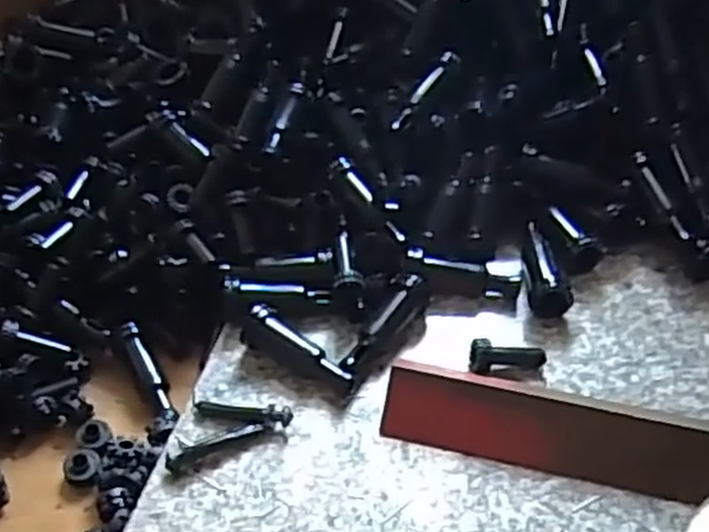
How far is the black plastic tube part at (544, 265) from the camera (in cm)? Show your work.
Opposite edges: (531, 222), (555, 318)
True size ≈ 5.7 cm
Apparent size = sqrt((555 - 531)^2 + (318 - 222)^2) = 99 px
Focal length ≈ 810 px
Distance from the camera = focal length * true size / apparent size = 810 * 5.7 / 99 = 46.6 cm
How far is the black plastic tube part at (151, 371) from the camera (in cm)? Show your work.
Opposite edges: (125, 323), (170, 420)
True size ≈ 5.9 cm
Apparent size = sqrt((170 - 125)^2 + (420 - 323)^2) = 107 px
Distance from the camera = focal length * true size / apparent size = 810 * 5.9 / 107 = 44.7 cm
